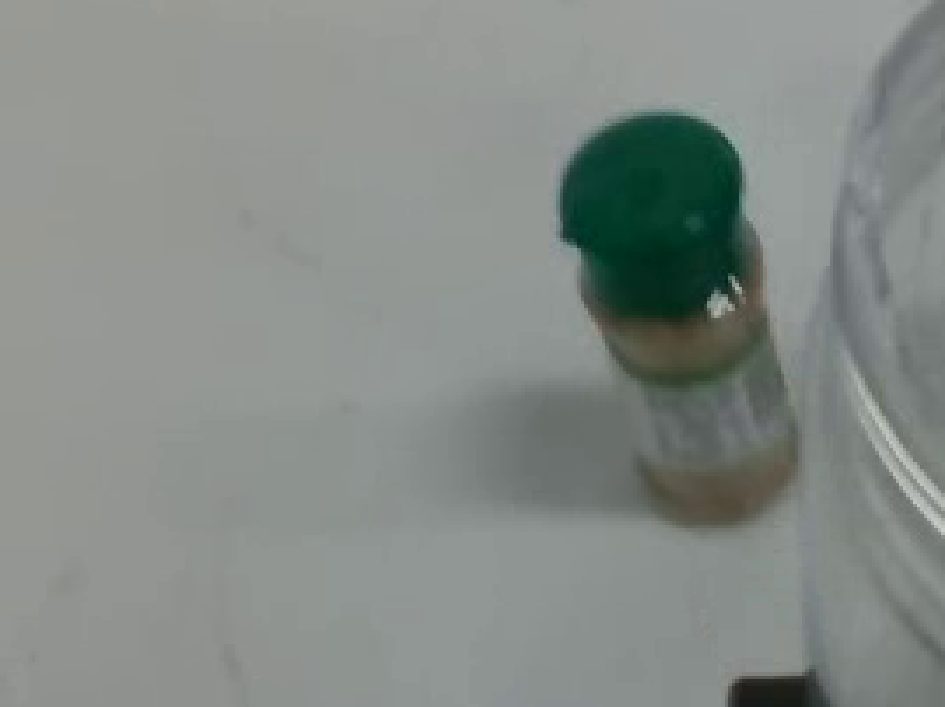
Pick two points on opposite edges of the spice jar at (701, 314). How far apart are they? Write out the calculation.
Physical size ≈ 3.3 cm
Edges: (604, 337), (761, 301)
Size in the image = √((761 - 604)² + (337 - 301)²) = 161 px
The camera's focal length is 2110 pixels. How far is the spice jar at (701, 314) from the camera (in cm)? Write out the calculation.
Distance from the camera = focal length · physical size / size in the image = 2110 · 3.3 / 161 = 43.2 cm
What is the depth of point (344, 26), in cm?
58.5
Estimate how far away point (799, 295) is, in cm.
51.5
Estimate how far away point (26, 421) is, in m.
0.524
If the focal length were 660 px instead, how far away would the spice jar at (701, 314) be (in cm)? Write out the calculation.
Distance from the camera = focal length · physical size / size in the image = 660 · 3.3 / 161 = 13.5 cm
